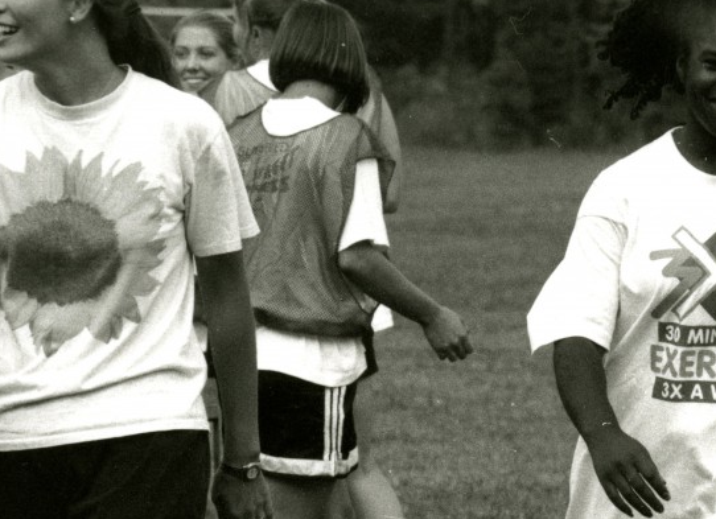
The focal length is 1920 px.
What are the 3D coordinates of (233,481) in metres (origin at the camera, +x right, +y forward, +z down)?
(-0.24, 3.80, 0.43)

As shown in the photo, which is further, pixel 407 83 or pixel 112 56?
pixel 407 83

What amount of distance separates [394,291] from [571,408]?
1030mm

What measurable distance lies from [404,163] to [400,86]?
4985 millimetres

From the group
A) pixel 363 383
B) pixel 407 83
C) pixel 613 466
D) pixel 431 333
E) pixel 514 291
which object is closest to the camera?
pixel 613 466

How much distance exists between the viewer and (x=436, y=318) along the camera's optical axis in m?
4.55

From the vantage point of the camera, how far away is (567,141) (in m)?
14.2

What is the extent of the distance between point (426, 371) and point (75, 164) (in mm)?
6314

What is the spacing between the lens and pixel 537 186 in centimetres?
1721

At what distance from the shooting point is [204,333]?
16.7 feet

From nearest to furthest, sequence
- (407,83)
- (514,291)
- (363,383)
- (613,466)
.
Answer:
1. (613,466)
2. (363,383)
3. (514,291)
4. (407,83)

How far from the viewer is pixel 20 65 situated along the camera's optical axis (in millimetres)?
3582

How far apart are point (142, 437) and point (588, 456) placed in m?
0.84

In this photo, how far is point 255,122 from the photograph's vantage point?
465 centimetres

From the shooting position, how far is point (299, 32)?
4650 millimetres

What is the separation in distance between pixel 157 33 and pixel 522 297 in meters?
8.82

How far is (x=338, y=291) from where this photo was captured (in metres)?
4.60

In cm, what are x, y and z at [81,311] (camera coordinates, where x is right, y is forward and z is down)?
(-50, 352, 9)

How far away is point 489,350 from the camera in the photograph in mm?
10308

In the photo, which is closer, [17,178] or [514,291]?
[17,178]

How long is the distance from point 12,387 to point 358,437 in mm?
1624

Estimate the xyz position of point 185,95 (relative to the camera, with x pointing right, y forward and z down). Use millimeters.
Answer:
(-324, 3633, -308)

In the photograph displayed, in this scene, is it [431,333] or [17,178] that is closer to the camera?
[17,178]
